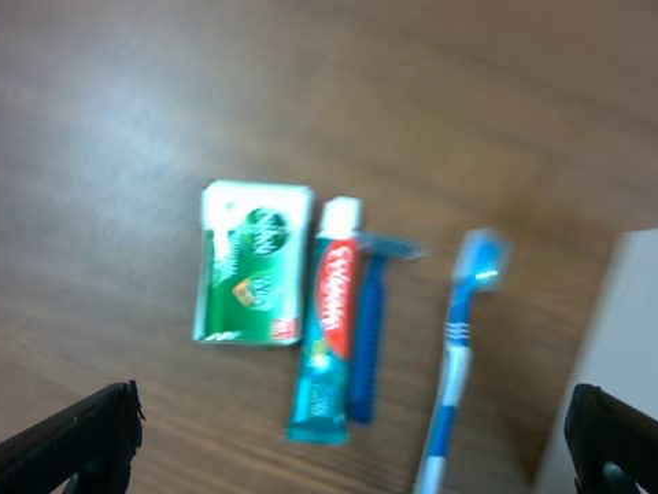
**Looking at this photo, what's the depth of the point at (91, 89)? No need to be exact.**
28 centimetres

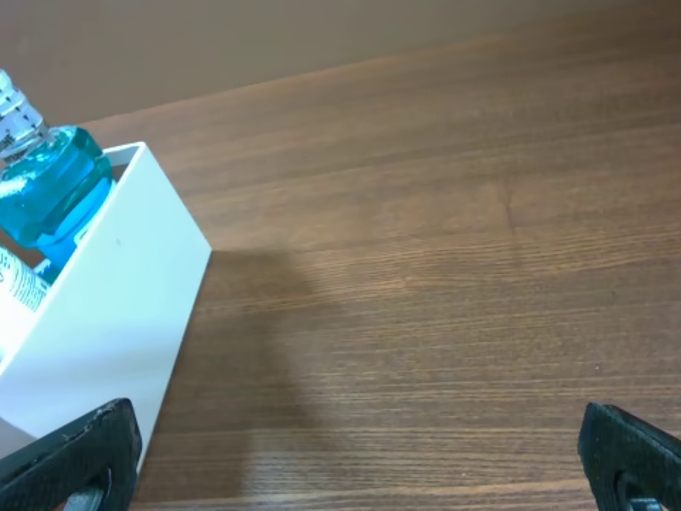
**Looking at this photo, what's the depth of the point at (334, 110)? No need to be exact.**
50 centimetres

